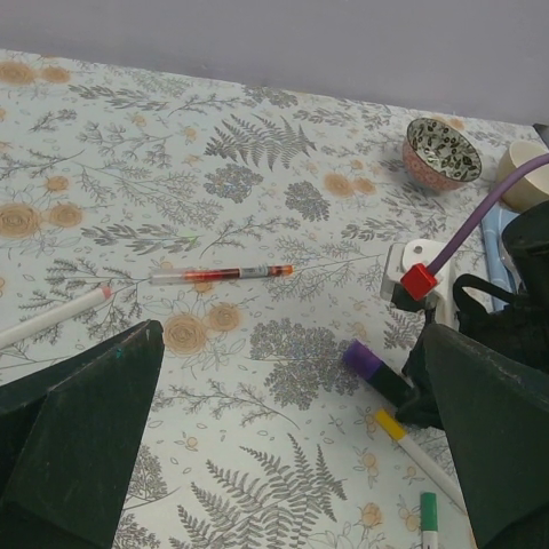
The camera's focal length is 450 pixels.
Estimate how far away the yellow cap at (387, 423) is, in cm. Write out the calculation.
Physical size ≈ 3.1 cm
Opposite edges: (376, 412), (401, 437)
Size in pixels = √((401 − 376)² + (437 − 412)²) = 35 px
Distance = focal length × physical size ÷ size in pixels = 450 × 3.1 ÷ 35 = 39.9 cm
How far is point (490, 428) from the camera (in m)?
0.101
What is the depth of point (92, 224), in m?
0.422
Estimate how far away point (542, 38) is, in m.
0.706
